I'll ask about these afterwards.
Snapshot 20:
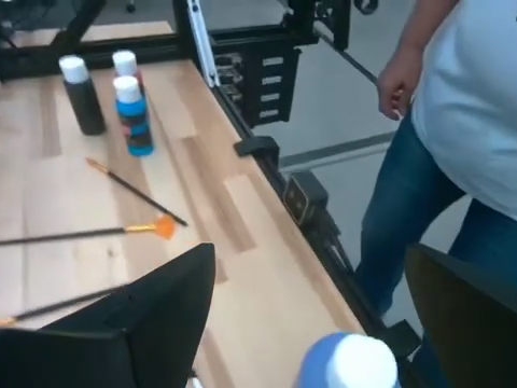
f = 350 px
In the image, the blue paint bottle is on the left.
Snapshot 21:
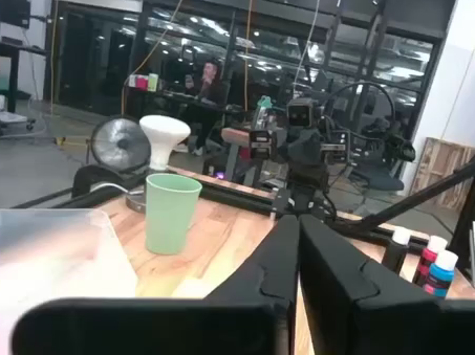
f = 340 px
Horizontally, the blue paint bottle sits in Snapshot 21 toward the right.
